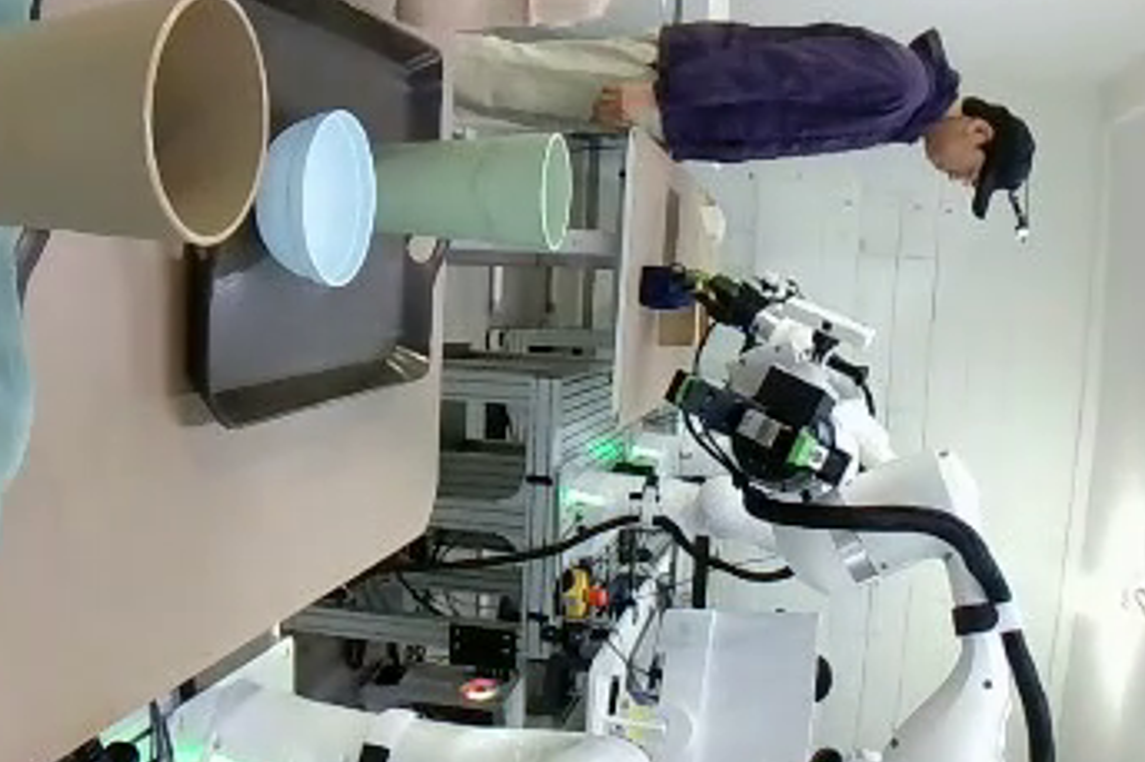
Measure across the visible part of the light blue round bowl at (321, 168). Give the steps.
Actual size ≈ 10.1 cm
Opposite edges: (316, 118), (316, 281)
Size in the image = 281 − 118 = 163 px
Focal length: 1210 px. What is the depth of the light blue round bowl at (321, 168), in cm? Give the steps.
Depth = focal length × actual size ÷ size in the image = 1210 × 10.1 ÷ 163 = 75.0 cm
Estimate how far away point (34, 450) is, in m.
0.55
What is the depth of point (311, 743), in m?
1.01
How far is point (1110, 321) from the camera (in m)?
5.31
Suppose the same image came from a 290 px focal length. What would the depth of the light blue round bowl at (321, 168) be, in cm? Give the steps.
Depth = focal length × actual size ÷ size in the image = 290 × 10.1 ÷ 163 = 18.0 cm
